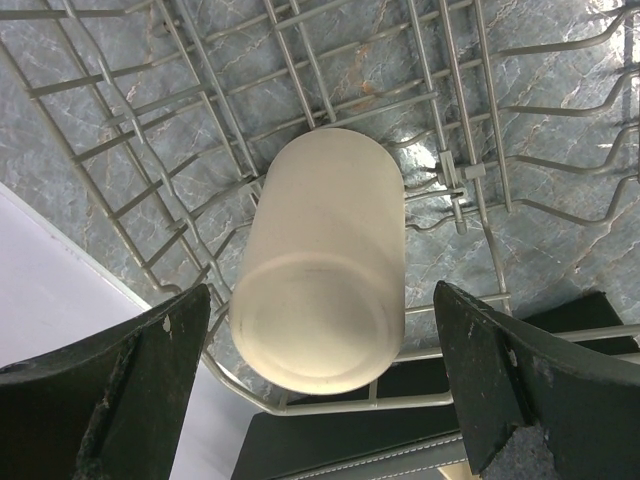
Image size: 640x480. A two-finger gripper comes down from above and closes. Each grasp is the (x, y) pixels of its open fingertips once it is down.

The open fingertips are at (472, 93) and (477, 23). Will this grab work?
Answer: No

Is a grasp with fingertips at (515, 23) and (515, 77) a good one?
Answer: Yes

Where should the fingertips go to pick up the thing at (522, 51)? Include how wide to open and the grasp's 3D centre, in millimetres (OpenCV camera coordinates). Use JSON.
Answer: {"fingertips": [[521, 76], [528, 21]], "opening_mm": 25, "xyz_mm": [102, -98, 198]}

